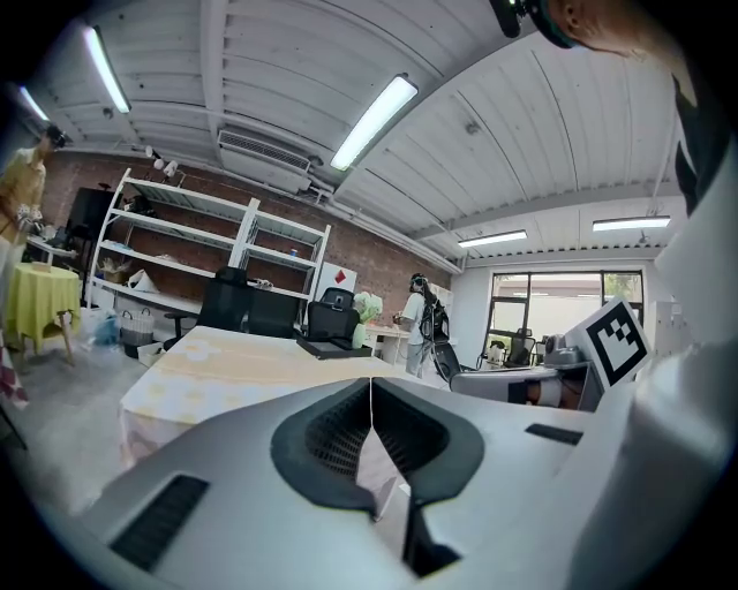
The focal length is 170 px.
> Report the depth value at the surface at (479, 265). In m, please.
roughly 4.006 metres
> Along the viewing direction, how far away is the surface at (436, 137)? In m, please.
roughly 1.375 metres
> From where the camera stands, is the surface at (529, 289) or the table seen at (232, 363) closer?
the table seen at (232, 363)
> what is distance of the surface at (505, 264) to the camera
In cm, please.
roughly 349.4 centimetres
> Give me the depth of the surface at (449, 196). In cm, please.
roughly 224.1 centimetres
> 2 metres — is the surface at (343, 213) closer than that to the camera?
no
